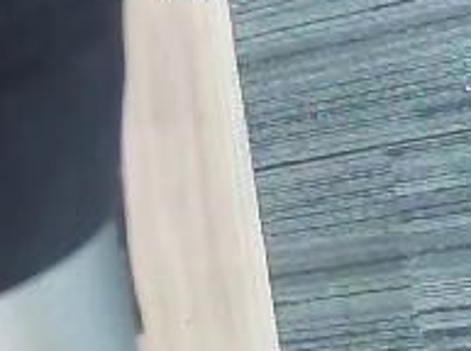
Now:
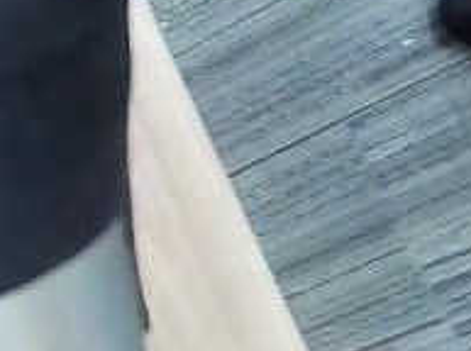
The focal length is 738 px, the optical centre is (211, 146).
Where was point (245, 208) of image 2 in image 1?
[262, 205]
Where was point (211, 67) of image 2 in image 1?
[269, 59]
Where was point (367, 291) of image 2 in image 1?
[358, 318]
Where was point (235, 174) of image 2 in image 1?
[262, 169]
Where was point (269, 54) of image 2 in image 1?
[329, 62]
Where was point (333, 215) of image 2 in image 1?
[345, 235]
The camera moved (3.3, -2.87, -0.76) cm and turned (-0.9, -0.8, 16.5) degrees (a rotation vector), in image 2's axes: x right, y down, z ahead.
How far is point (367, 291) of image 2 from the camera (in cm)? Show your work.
In image 1: (358, 318)
Lens distortion: small
Corrected for the turn = (358, 318) rotated by (0.9, 0.8, -16.5) degrees = (409, 256)
Shift in x = 409 - 367 = 42 px
Pixels from centre = 409 - 211 = 198 px
Depth = (focal length * move right - pixels from centre * move ahead) / shift = (738 * 3.3 - 198 * (-0.76)) / 42 = (2435.4 - (-150.48)) / 42 = 2585.88 / 42 = 61.6 cm
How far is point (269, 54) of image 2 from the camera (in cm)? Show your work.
In image 1: (329, 62)
Lens distortion: small
Corrected for the turn = (329, 62) rotated by (0.9, 0.8, -16.5) degrees = (309, 19)
Shift in x = 309 - 269 = 40 px
Pixels from centre = 309 - 211 = 98 px
Depth = (focal length * move right - pixels from centre * move ahead) / shift = (738 * 3.3 - 98 * (-0.76)) / 40 = (2435.4 - (-74.48)) / 40 = 2509.88 / 40 = 62.7 cm
